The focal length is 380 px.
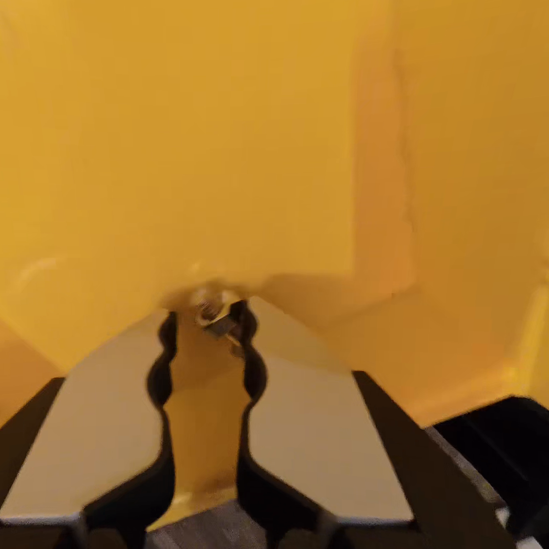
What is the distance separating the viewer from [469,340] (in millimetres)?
145

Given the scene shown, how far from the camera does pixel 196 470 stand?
0.437 feet

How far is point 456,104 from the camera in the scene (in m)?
0.11

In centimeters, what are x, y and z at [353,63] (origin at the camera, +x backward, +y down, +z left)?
(-12.0, -5.5, -1.9)

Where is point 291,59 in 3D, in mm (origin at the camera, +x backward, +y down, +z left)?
(-114, -55, -3)

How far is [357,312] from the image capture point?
16.8 centimetres

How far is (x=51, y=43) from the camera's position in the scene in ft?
0.31

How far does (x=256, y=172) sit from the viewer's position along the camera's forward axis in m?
0.12

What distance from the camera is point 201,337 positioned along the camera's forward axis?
150 mm

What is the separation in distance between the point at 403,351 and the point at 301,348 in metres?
0.06

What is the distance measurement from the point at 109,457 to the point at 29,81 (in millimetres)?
93

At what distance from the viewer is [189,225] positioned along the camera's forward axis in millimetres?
127

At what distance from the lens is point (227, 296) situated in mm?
142

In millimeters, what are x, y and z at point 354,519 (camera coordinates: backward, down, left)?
(-60, 41, -13)
